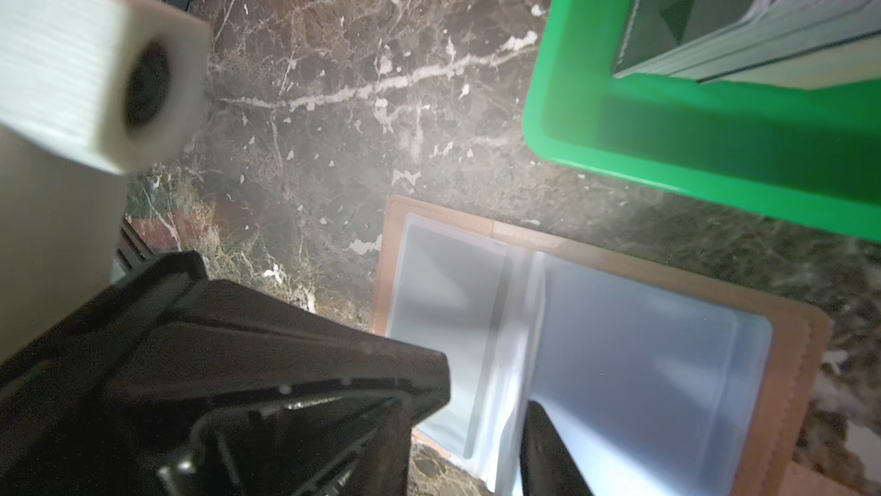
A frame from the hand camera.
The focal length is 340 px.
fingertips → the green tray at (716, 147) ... 10.7 cm
